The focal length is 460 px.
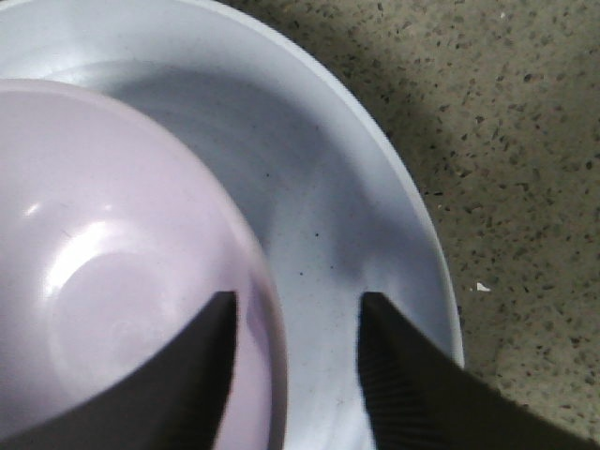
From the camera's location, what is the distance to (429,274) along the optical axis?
12.1 cm

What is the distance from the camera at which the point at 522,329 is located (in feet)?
0.465

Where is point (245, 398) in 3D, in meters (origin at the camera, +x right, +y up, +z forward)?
(-0.014, -0.048, 0.118)

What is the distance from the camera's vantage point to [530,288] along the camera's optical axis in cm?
14.2

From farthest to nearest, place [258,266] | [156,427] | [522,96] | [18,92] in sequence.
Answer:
[522,96] > [18,92] > [258,266] > [156,427]

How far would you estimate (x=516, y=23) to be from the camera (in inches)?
5.99

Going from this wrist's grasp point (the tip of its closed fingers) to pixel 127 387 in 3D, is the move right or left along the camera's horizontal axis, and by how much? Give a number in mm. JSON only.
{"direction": "left", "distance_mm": 27}

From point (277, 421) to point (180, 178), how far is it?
64mm

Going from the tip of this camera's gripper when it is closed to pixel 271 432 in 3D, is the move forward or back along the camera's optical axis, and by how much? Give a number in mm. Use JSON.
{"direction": "back", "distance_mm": 24}

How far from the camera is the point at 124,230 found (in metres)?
0.152

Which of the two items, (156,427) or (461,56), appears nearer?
(156,427)

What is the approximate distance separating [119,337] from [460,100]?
0.445 feet

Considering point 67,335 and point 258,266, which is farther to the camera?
point 67,335

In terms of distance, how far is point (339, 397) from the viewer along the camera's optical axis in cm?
14.1

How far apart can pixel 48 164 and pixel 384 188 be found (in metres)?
0.101

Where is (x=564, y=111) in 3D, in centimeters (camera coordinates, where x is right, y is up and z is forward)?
(8.2, 3.1, 14.6)

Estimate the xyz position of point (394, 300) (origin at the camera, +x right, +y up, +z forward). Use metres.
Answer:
(0.026, -0.026, 0.131)

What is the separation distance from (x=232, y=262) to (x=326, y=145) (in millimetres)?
44

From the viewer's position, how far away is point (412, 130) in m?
0.154

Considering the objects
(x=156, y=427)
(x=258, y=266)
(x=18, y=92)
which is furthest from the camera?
(x=18, y=92)

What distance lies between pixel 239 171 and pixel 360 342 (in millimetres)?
72

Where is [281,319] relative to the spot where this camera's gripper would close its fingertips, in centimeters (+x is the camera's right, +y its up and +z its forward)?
(-0.4, 0.7, -2.4)

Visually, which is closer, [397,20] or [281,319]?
[281,319]

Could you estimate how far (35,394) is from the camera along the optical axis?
15.0 centimetres

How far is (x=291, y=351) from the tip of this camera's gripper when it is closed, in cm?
3.0

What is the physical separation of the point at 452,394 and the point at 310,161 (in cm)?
8.3

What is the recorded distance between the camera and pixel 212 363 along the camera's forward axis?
8.6 centimetres
